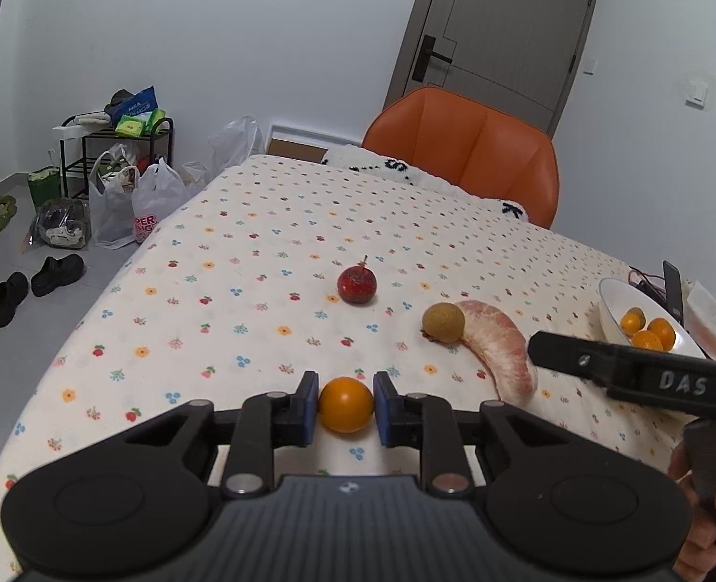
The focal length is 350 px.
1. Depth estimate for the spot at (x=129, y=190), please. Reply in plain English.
From where the picture was taken, the spot at (x=129, y=190) is about 118.3 centimeters away.
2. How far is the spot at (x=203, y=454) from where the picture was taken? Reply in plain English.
In camera coordinates, the spot at (x=203, y=454) has a depth of 7.8 centimeters.
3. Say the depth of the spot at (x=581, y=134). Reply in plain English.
The depth at the spot at (x=581, y=134) is 130.0 centimeters.
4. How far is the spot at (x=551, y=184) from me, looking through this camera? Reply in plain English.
The spot at (x=551, y=184) appears at a camera distance of 68.4 centimeters.
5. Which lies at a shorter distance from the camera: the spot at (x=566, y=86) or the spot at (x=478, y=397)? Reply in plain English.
The spot at (x=566, y=86) and the spot at (x=478, y=397) differ in depth, and the closer of them is the spot at (x=478, y=397).
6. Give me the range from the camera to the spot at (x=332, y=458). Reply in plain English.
The spot at (x=332, y=458) has a depth from the camera of 14.4 centimeters.
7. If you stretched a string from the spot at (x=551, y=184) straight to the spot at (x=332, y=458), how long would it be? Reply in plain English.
distance from the spot at (x=551, y=184) to the spot at (x=332, y=458) is roughly 76.8 centimeters
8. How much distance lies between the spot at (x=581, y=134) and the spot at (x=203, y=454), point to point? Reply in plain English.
Between the spot at (x=581, y=134) and the spot at (x=203, y=454), the distance is 181.5 centimeters.
